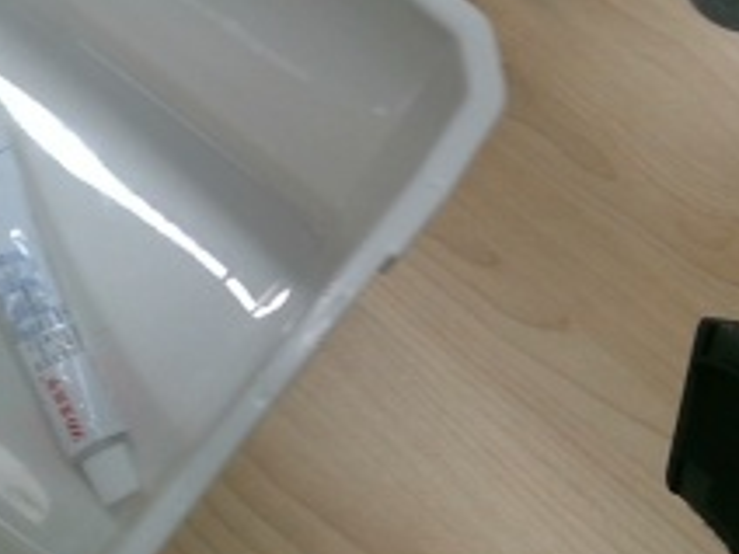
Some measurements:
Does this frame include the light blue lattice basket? No.
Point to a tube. x=29, y=311
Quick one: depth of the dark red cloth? This image doesn't seem to have a dark red cloth in it.
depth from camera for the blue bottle This image doesn't seem to have a blue bottle in it.
